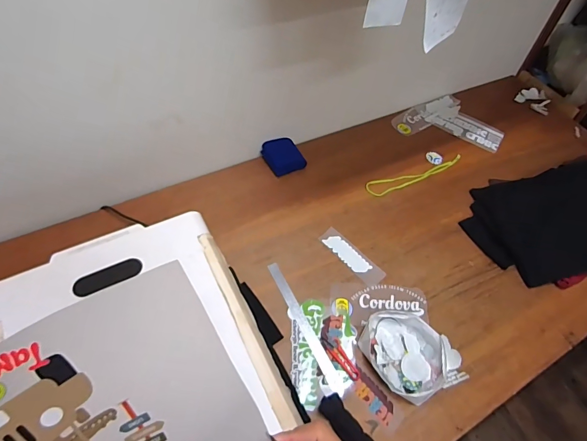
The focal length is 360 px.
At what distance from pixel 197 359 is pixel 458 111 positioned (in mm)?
1413

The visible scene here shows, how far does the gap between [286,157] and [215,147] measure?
21.6cm

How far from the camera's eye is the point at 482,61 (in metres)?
1.384

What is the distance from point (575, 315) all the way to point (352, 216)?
0.631 meters

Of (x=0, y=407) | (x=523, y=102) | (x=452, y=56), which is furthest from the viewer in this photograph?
(x=523, y=102)

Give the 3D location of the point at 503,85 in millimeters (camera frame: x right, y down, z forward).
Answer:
(893, -573, 1471)

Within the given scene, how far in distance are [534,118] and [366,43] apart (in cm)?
82.3

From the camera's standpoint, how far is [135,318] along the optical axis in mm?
233

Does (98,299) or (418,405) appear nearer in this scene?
(98,299)

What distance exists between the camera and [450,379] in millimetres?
783

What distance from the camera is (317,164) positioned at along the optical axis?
45.23 inches

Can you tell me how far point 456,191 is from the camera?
3.633 feet

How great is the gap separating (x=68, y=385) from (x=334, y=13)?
992mm

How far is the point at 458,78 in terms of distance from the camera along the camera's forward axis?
139.0 centimetres

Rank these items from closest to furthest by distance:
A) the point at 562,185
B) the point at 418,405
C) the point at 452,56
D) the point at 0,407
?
the point at 0,407 → the point at 418,405 → the point at 562,185 → the point at 452,56

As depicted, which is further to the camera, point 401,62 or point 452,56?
point 452,56

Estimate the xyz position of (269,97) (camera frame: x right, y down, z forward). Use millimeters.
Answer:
(-68, -364, 1069)

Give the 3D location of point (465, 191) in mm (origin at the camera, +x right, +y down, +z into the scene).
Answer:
(550, -94, 1111)

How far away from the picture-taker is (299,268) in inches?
36.59

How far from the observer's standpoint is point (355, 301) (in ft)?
2.929

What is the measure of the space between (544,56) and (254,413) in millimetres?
1843

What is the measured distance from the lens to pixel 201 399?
25.5 cm

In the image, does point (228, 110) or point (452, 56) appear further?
point (452, 56)
